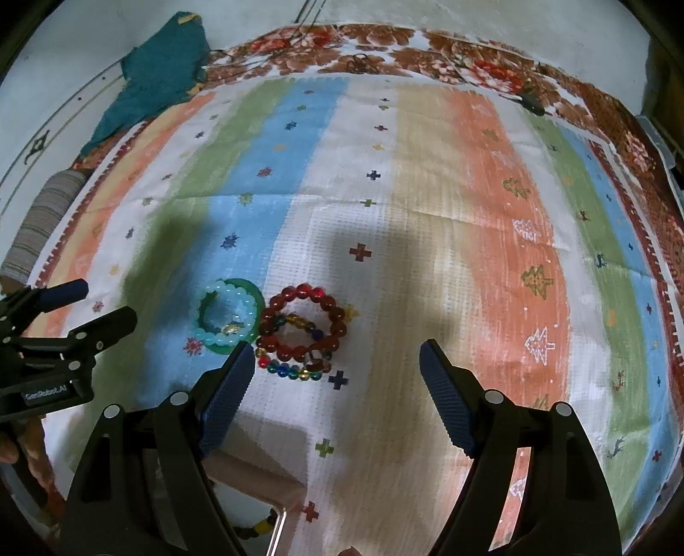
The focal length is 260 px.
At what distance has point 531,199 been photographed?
0.874 feet

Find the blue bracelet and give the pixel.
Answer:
(227, 317)

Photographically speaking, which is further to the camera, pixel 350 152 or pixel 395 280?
pixel 350 152

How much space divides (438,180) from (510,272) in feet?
0.443

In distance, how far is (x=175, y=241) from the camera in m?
0.273

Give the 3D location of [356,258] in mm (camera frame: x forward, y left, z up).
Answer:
(240, -14, 19)

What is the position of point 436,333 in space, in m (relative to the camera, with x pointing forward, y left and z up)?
(0.206, -0.079, -0.045)

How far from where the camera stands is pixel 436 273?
229mm

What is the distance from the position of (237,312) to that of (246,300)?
1.4 centimetres

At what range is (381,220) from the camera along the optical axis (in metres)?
0.256

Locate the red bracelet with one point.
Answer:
[304, 323]

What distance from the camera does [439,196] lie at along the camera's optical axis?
269 mm

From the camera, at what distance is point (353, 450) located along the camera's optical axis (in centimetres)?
16.8

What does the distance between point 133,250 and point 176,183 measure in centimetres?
12.2

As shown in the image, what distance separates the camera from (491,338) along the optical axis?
7.86 inches

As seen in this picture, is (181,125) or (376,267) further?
(181,125)

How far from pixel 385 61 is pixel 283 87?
26.4cm

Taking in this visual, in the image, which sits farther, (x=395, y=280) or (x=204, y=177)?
(x=204, y=177)

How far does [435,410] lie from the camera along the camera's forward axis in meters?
0.178
